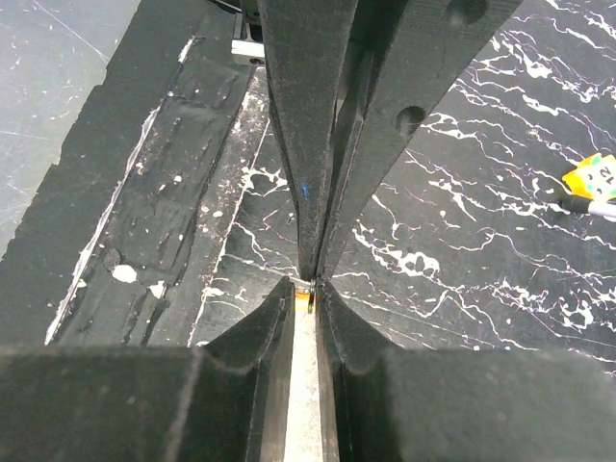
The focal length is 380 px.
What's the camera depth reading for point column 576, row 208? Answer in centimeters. 42
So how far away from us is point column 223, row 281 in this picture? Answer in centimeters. 32
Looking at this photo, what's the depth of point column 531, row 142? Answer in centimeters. 44
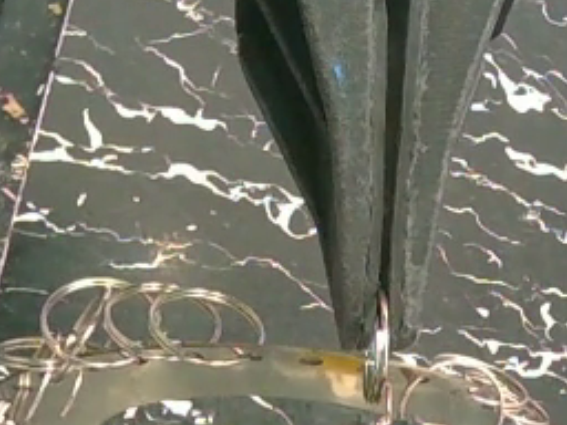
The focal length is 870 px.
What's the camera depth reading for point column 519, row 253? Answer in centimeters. 53
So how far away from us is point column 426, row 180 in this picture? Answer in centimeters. 15
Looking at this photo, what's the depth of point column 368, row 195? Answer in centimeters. 15
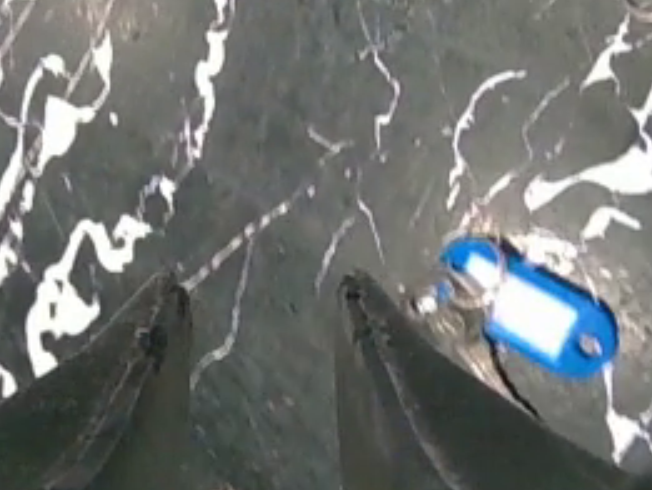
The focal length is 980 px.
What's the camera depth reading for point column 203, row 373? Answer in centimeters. 31
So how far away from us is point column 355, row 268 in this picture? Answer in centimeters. 27
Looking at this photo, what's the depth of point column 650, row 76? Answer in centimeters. 23
